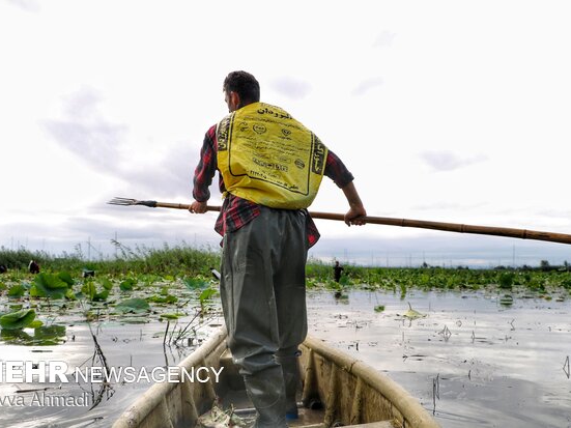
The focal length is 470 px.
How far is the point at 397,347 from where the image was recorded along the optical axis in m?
4.88

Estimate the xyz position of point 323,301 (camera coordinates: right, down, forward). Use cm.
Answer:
(79, 180, 980)

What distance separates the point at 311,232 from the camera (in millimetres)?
2390

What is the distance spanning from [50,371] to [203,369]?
1468mm

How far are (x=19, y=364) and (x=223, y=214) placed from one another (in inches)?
103

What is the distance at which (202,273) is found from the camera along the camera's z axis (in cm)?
1331

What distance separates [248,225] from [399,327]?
4689mm

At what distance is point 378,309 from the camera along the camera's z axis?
24.3ft

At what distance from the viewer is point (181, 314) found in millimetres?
5876

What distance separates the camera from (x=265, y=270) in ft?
6.65

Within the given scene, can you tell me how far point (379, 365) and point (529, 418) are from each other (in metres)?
1.40

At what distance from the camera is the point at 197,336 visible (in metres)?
5.41

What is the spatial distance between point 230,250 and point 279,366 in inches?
21.3

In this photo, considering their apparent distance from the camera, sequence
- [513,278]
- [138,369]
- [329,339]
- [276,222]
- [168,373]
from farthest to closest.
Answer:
1. [513,278]
2. [329,339]
3. [138,369]
4. [168,373]
5. [276,222]

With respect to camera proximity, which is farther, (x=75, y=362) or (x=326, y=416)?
(x=75, y=362)

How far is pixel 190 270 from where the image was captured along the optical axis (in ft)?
45.9

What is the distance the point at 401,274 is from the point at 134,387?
564 inches

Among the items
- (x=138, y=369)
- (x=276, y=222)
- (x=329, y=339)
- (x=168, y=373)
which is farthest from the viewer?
(x=329, y=339)

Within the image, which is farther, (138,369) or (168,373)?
(138,369)

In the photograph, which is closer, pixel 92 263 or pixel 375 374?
pixel 375 374

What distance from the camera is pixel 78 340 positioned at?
4.77 meters

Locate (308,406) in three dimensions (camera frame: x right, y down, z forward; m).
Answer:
(0.15, 1.25, 3.06)

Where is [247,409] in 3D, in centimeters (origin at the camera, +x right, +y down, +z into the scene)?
(-23, 116, 279)
